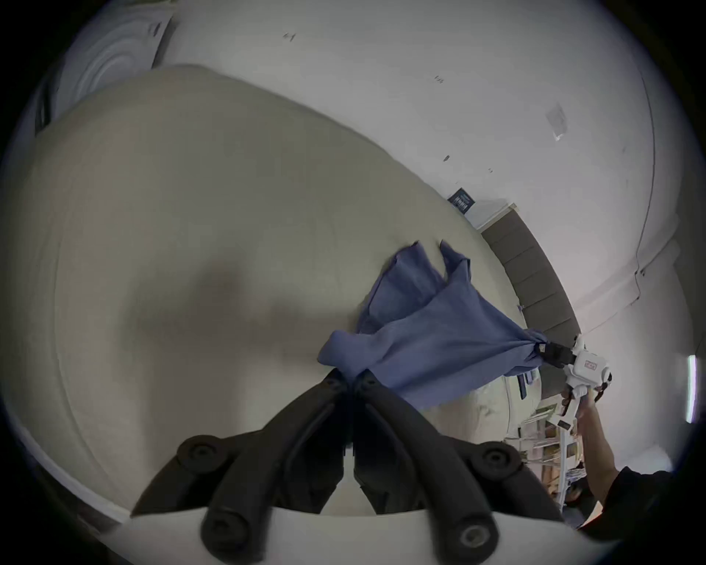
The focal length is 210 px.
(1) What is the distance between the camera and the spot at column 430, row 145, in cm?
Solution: I'd estimate 86.1 cm.
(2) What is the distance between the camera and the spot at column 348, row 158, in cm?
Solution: I'd estimate 52.0 cm.
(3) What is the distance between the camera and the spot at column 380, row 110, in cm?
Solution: I'd estimate 72.4 cm.
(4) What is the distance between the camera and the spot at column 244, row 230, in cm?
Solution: I'd estimate 21.7 cm.
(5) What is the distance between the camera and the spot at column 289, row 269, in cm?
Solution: I'd estimate 23.0 cm.
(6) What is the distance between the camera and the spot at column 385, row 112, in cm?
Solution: I'd estimate 73.0 cm.
